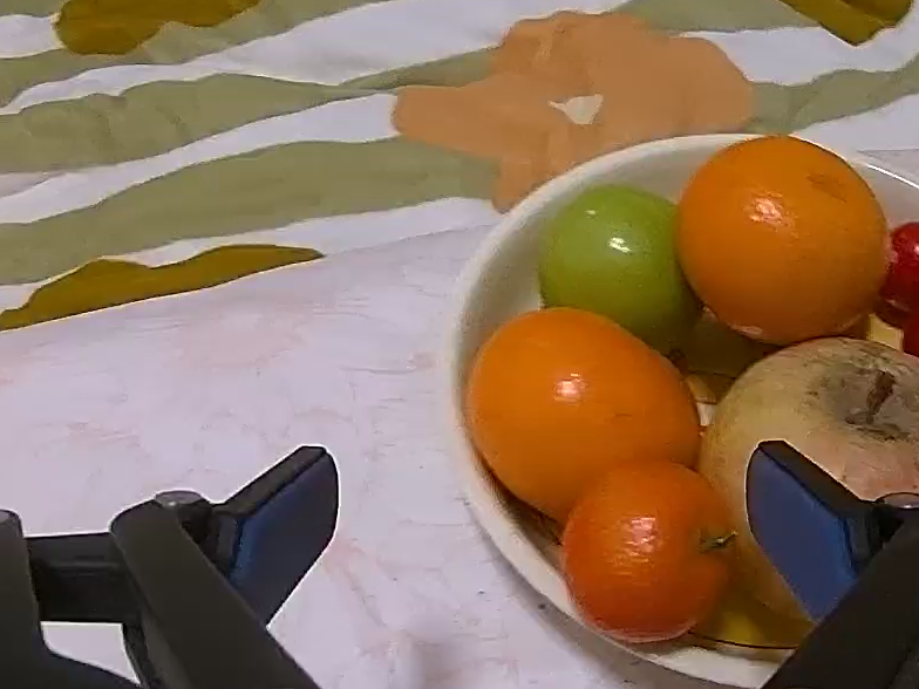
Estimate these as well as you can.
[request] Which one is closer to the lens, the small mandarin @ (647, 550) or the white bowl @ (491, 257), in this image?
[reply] small mandarin
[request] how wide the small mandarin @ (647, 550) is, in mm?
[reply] 35
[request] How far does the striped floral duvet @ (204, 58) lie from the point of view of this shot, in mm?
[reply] 727
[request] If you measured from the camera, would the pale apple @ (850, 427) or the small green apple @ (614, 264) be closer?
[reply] pale apple
